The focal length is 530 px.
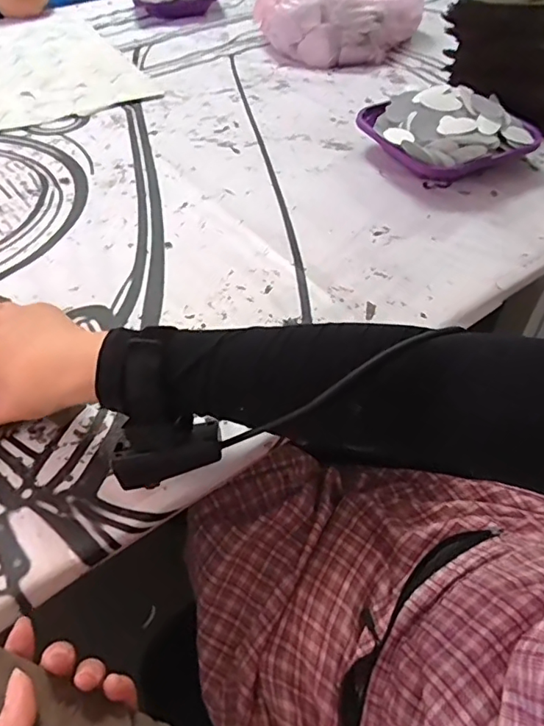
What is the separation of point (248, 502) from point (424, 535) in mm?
156

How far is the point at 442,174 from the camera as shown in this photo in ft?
2.004

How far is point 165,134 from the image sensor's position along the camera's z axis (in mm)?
712

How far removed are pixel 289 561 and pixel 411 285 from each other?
11.08 inches

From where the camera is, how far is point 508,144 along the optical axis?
0.629 metres

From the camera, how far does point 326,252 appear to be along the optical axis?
0.542 m

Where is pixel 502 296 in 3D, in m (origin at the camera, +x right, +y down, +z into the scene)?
(0.225, -0.065, 0.512)

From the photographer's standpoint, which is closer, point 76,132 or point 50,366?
point 50,366

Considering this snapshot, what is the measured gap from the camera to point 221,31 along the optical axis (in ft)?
3.245

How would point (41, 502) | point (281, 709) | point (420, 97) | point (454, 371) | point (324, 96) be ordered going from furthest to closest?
1. point (324, 96)
2. point (420, 97)
3. point (281, 709)
4. point (41, 502)
5. point (454, 371)

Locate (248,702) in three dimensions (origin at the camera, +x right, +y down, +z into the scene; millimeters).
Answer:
(-18, 261, 414)

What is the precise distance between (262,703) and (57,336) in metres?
0.320

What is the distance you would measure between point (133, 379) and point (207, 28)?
36.83 inches

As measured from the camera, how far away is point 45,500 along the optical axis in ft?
1.201

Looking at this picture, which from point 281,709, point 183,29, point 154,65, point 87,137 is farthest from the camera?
point 183,29

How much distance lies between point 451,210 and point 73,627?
904 mm

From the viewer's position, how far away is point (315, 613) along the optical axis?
423 millimetres

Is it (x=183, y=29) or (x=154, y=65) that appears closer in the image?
(x=154, y=65)

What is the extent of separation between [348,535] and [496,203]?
1.409 ft

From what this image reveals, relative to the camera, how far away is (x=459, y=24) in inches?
26.69

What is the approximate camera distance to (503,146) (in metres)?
0.625

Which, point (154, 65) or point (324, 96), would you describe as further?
point (154, 65)

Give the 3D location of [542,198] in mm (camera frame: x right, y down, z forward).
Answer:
(327, -199, 629)
